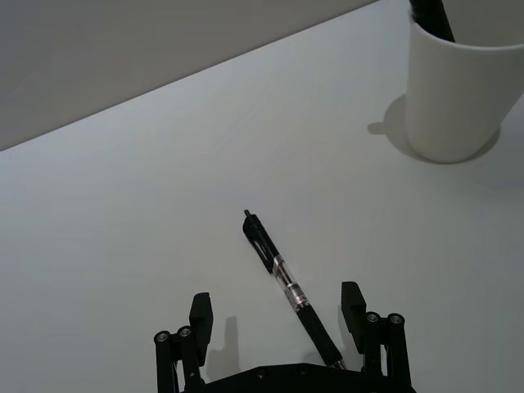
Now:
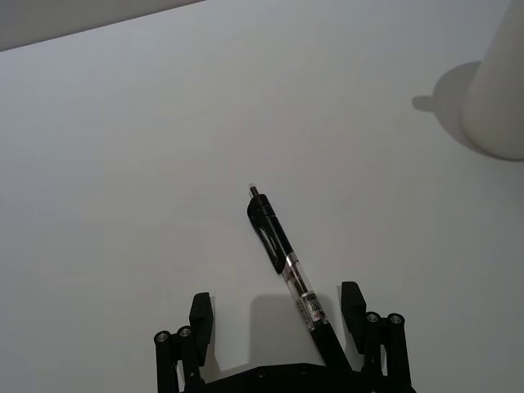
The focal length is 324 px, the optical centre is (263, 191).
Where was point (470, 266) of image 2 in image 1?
[420, 250]
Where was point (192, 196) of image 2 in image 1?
[201, 222]
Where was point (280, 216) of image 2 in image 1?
[268, 229]
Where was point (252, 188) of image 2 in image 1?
[245, 211]
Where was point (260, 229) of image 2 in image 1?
[254, 241]
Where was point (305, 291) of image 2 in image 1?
[290, 282]
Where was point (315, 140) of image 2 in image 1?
[292, 168]
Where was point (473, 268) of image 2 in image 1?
[423, 251]
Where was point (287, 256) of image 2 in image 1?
[274, 258]
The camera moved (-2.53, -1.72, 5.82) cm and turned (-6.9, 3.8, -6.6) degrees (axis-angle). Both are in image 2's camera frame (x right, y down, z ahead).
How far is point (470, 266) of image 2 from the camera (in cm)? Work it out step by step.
Same point in image 1: (420, 250)
Lens distortion: small
Without the rotation = (420, 250) rotated by (6.9, -3.8, 6.6) degrees = (387, 225)
Shift in x = 387 - 470 = -83 px
Pixels from centre = 387 - 263 = 124 px
Depth = (focal length * move right - pixels from centre * move ahead) / shift = (324 * (-2.53) - 124 * 5.82) / (-83) = (-819.72 - 721.68) / (-83) = -1541.4 / (-83) = 18.6 cm
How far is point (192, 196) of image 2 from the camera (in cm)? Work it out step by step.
Same point in image 1: (201, 222)
Lens distortion: small
Without the rotation = (201, 222) rotated by (6.9, -3.8, 6.6) degrees = (178, 174)
Shift in y = 174 - 196 = -22 px
Pixels from centre = 174 - 191 = -17 px
Depth = (focal length * move down - pixels from centre * move ahead) / shift = (324 * (-1.72) - (-17) * 5.82) / (-22) = (-557.28 - (-98.94)) / (-22) = -458.34 / (-22) = 20.8 cm
